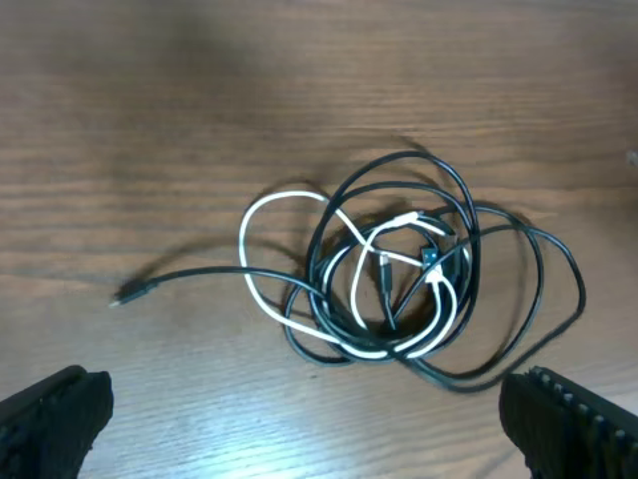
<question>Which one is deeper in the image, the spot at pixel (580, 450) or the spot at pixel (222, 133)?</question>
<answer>spot at pixel (222, 133)</answer>
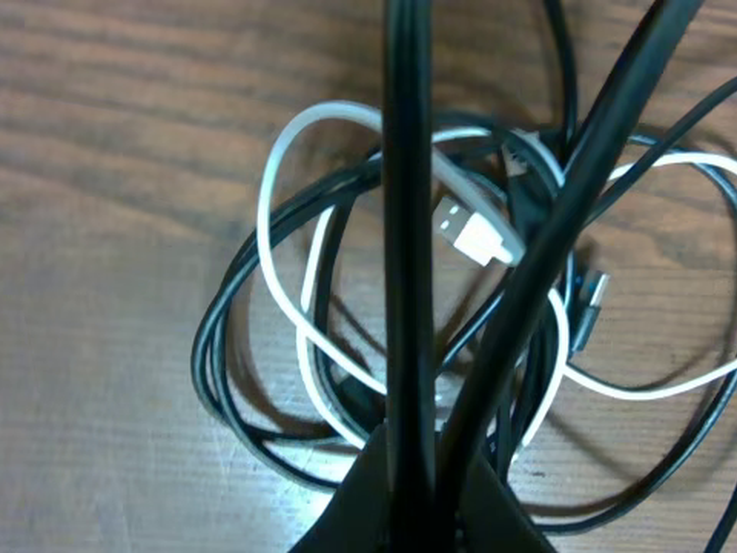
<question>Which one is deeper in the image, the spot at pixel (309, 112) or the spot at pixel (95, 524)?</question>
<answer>spot at pixel (95, 524)</answer>
